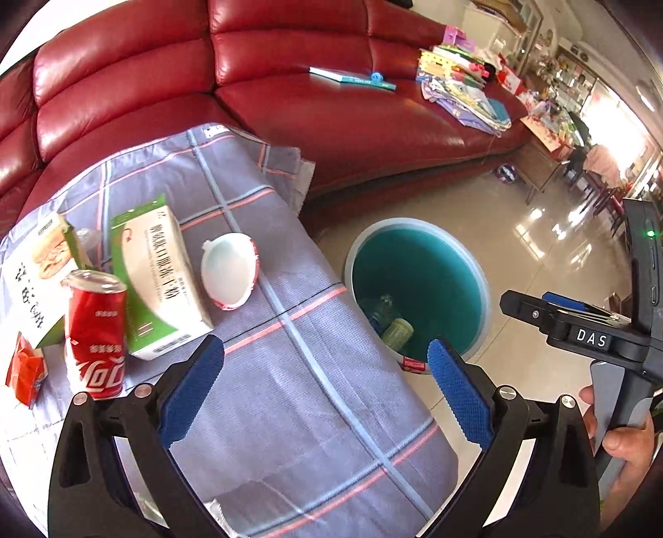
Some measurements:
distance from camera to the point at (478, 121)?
Roughly 0.773 meters
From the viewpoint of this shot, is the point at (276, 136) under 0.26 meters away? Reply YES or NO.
NO
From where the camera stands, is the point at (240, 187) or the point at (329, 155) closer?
The point at (240, 187)
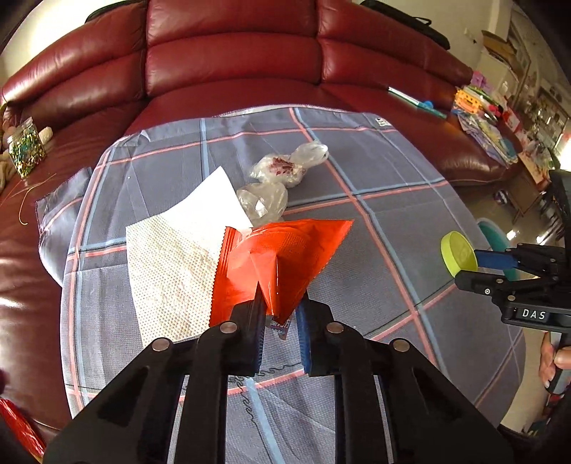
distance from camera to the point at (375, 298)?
Roughly 0.186 meters
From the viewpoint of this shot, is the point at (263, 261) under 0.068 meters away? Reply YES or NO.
NO
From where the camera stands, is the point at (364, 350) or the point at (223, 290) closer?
The point at (364, 350)
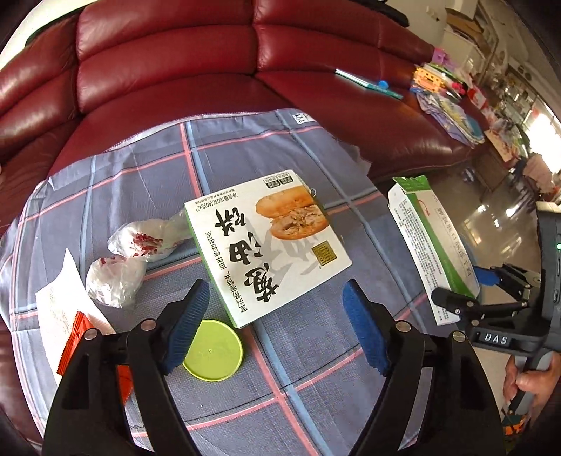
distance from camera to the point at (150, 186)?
Roughly 0.242 meters
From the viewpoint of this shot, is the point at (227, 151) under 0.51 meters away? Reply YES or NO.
YES
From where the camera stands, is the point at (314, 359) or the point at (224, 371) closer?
The point at (224, 371)
